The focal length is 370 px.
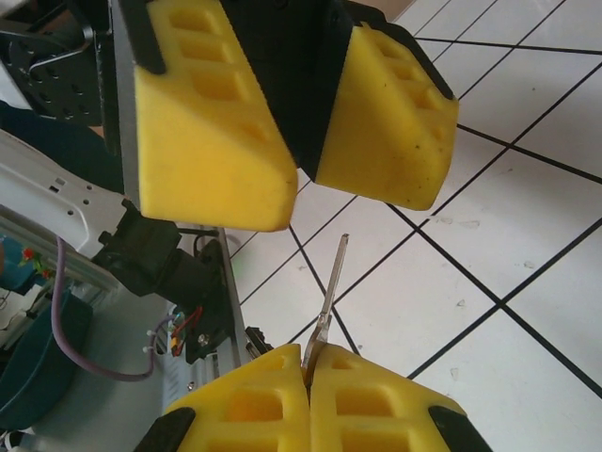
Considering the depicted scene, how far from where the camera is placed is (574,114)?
0.278 metres

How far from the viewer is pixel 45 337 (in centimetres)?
76.8

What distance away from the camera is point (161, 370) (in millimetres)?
460

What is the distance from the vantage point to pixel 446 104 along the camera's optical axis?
0.343ft

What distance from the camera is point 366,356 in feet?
0.908

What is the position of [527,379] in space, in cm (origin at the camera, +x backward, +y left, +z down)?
(-20.0, -12.3, 8.2)

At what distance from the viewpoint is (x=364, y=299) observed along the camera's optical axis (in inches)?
12.21

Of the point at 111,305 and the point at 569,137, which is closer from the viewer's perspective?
the point at 569,137

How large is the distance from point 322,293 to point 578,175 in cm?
21.8

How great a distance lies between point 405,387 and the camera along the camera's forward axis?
69 mm

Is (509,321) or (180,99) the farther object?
(509,321)

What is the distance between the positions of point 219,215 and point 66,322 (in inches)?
29.21

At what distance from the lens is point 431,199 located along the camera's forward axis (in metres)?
0.097

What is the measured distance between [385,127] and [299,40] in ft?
0.172

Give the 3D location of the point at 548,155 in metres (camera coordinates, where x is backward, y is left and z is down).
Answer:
(-0.272, -0.183, -0.055)

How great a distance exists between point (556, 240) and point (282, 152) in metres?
0.231

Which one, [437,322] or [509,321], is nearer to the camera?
[509,321]

